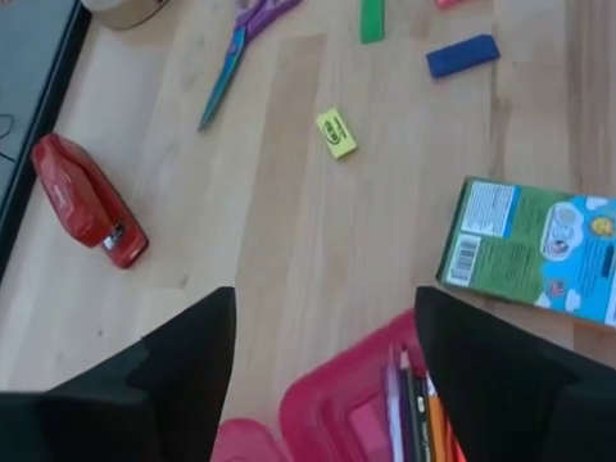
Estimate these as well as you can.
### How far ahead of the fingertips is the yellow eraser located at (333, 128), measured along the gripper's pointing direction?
25.3 centimeters

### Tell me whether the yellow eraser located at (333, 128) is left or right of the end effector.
right

